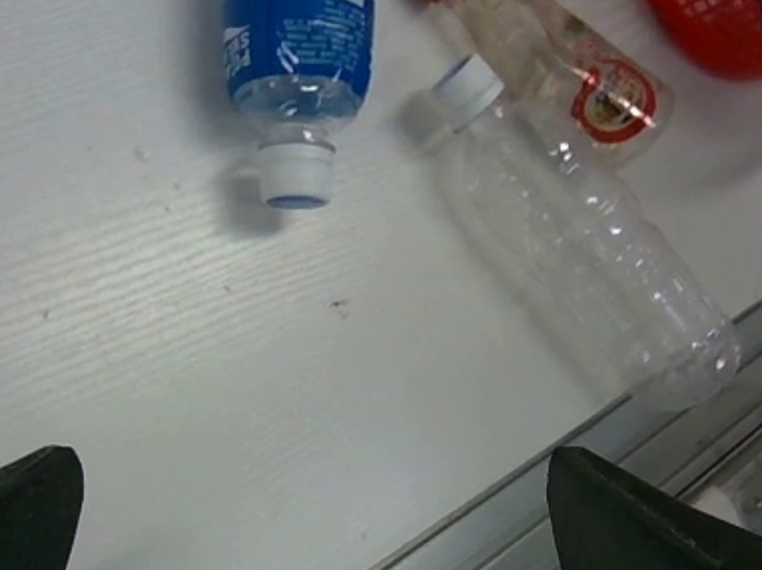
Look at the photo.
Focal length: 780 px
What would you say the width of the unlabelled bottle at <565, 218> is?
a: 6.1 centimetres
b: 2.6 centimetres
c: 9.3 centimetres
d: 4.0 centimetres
a
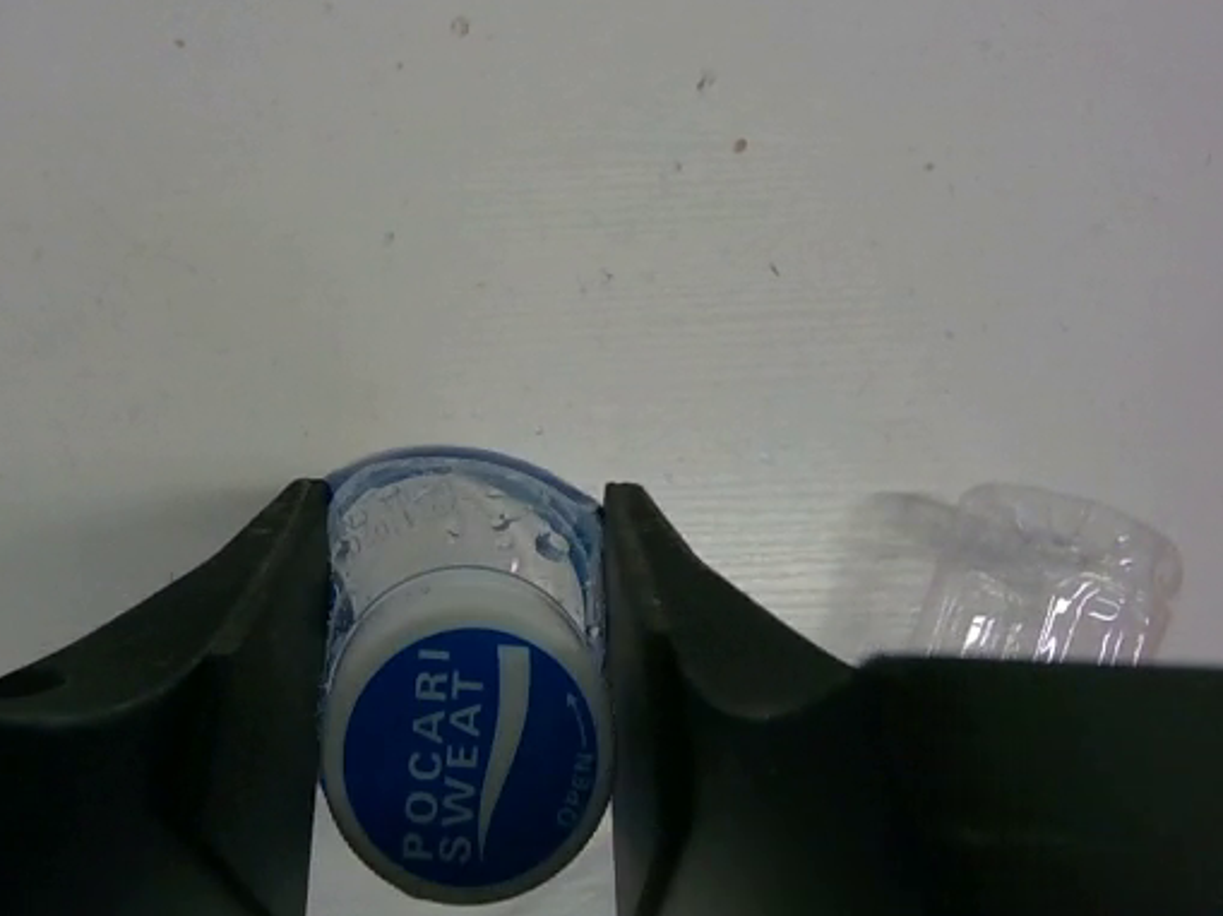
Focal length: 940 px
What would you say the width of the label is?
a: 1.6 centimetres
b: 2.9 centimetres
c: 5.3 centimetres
b
